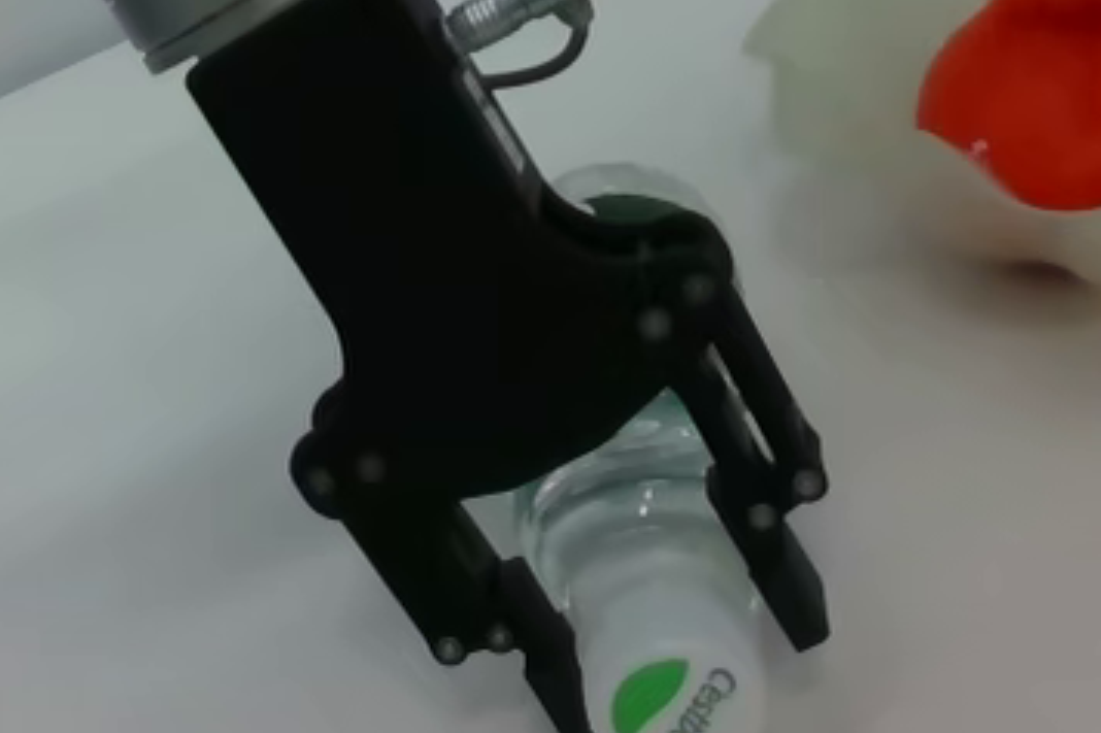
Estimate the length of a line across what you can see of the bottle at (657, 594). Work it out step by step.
Physical span ≈ 3.6 cm
Edge pixels: (573, 627), (740, 563)
Span in pixels = √((740 − 573)² + (627 − 563)²) = 179 px
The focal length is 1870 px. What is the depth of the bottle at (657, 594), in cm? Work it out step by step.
Depth = focal length × physical span / span in pixels = 1870 × 3.6 / 179 = 37.6 cm
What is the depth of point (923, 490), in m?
0.424
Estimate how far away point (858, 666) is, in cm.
38.0
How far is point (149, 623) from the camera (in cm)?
47.7
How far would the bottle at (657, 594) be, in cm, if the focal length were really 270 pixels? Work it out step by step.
Depth = focal length × physical span / span in pixels = 270 × 3.6 / 179 = 5.4 cm
